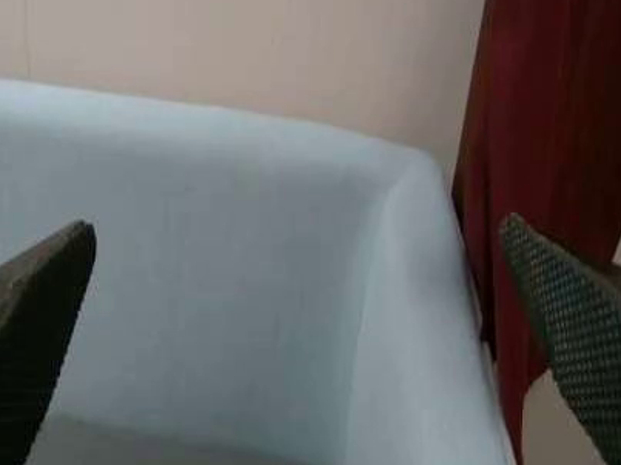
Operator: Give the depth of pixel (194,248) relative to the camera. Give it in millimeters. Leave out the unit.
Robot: 726
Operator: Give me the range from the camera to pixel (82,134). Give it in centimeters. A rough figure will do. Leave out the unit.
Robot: 70
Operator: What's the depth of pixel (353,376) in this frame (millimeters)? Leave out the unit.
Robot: 750
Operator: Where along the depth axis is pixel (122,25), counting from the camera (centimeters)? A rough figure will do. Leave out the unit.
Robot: 77
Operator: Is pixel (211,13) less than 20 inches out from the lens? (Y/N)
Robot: N
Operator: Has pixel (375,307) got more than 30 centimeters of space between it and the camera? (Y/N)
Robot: Y
